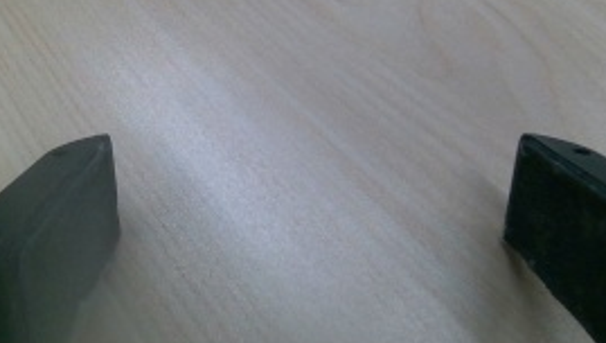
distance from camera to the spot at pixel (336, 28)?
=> 5.0 inches
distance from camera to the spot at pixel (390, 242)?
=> 4.1 inches
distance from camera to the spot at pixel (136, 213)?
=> 4.1 inches
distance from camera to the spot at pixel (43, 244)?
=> 2.5 inches
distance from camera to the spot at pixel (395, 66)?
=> 4.8 inches
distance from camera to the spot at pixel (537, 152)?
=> 3.2 inches
